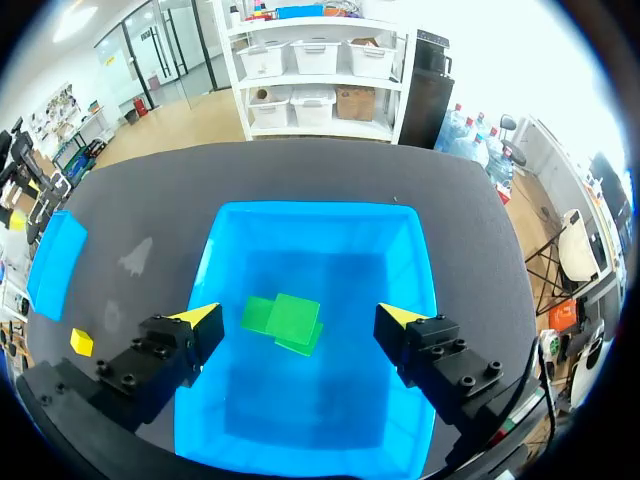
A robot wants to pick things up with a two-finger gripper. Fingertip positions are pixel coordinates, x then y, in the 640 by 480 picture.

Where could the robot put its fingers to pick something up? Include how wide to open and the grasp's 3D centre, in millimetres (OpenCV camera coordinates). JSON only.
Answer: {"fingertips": [[276, 281], [290, 364]], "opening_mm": 79, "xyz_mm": [-22, 79, 176]}

